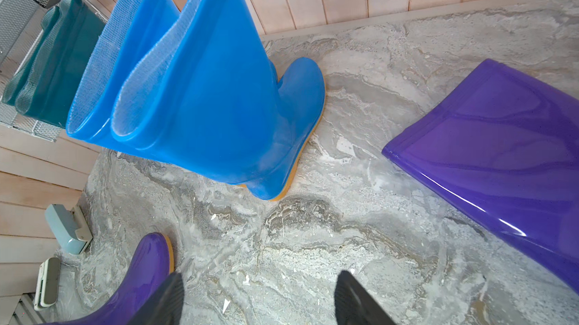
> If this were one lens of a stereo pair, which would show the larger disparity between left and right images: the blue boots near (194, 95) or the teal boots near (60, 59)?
the blue boots
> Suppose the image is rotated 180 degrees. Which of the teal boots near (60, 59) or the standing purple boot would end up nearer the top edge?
the standing purple boot
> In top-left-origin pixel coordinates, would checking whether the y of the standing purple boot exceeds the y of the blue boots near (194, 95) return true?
yes
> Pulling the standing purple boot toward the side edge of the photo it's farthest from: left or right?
right
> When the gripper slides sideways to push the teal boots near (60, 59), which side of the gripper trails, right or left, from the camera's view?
right
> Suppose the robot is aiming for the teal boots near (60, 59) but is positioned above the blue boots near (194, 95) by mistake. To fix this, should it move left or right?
left
